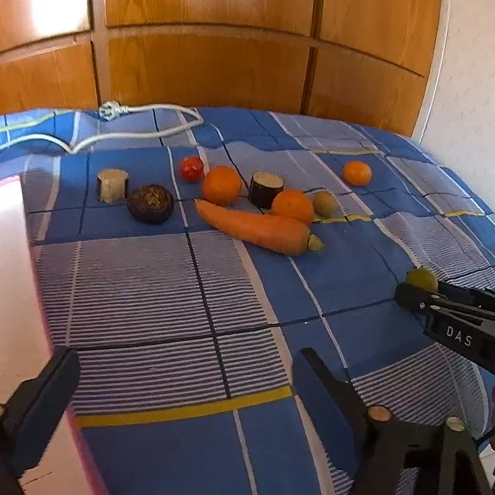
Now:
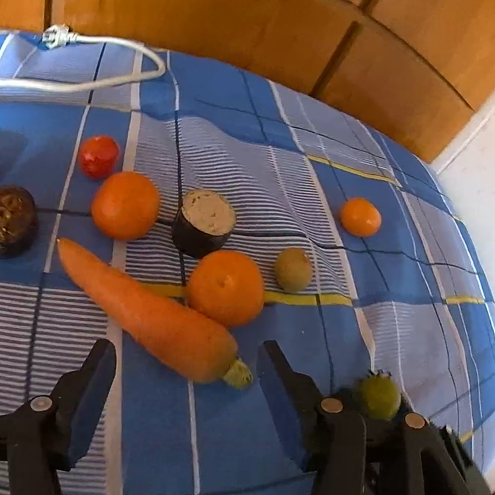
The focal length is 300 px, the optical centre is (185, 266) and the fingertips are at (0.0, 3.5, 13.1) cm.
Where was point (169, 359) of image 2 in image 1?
[276, 243]
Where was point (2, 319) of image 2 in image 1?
[169, 251]
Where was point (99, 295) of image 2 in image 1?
[227, 222]
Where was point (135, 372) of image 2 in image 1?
[258, 259]
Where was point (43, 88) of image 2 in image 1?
[128, 140]
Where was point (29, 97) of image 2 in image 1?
[119, 147]
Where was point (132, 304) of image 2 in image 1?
[249, 219]
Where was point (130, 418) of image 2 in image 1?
[265, 281]
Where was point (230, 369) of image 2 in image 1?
[310, 239]
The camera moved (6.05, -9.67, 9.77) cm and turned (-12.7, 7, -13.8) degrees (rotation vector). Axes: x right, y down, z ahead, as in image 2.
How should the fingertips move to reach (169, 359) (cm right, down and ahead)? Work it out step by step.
Match in image 1: (276, 243)
Lens distortion: small
With the camera's turn undone = (276, 243) rotated by (12.7, -7, 13.8) degrees = (251, 195)
Disparity in y = 195 − 359 = -164 px
Pixels from centre = 195 − 266 = -71 px
Depth = (focal length × move down − pixels from centre × move ahead) ÷ disparity = (300 × (-9.67) − (-71) × 9.77) ÷ (-164) = (-2901 − (-693.67)) ÷ (-164) = -2207.33 ÷ (-164) = 13.5 cm
Right of the camera = (x − centre x) × depth ÷ focal length = (169 − 185) × 13.5 ÷ 300 = -0.7 cm
Down from the camera = (y − centre y) × depth ÷ focal length = (359 − 266) × 13.5 ÷ 300 = 4.2 cm
From the fingertips = (right, down, depth) − fingertips = (-0.7, 4.2, 13.5) − (0.0, 3.5, 13.1) = (-0.7, 0.7, 0.4) cm
Would closing now pinch that exact spot? yes
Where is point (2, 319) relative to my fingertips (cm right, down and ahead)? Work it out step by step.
Match in image 1: (169, 251)
Lens distortion: noticeable, but triangulation still works here
With the camera's turn undone = (169, 251) rotated by (12.7, -7, 13.8) degrees = (143, 174)
Disparity in y = 174 − 319 = -145 px
Pixels from centre = 174 − 266 = -92 px
Depth = (focal length × move down − pixels from centre × move ahead) ÷ disparity = (300 × (-9.67) − (-92) × 9.77) ÷ (-145) = (-2901 − (-898.84)) ÷ (-145) = -2002.16 ÷ (-145) = 13.8 cm
Right of the camera ≈ -9.8 cm
Down from the camera ≈ 2.9 cm
From the fingertips = (right, down, depth) − fingertips = (-9.8, 2.9, 13.8) − (0.0, 3.5, 13.1) = (-9.8, -0.6, 0.7) cm
Would closing now pinch that exact spot? no
